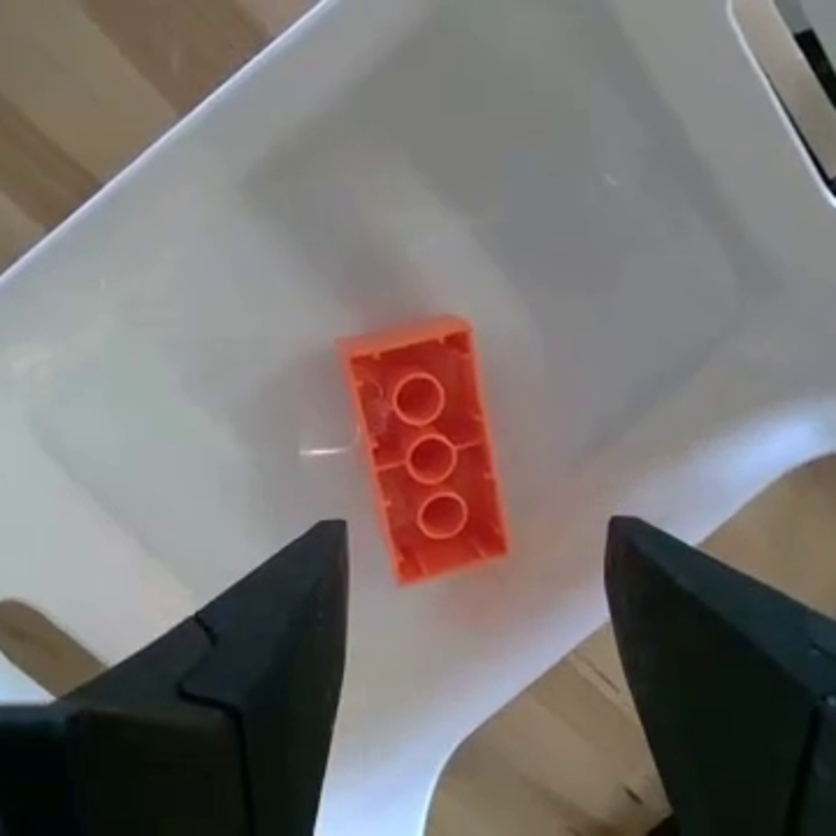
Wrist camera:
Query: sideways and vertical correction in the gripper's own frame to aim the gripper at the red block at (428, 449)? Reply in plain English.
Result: Shift 7 mm to the left and 20 mm down.
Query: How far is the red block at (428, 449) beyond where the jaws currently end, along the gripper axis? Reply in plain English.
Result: About 84 mm.
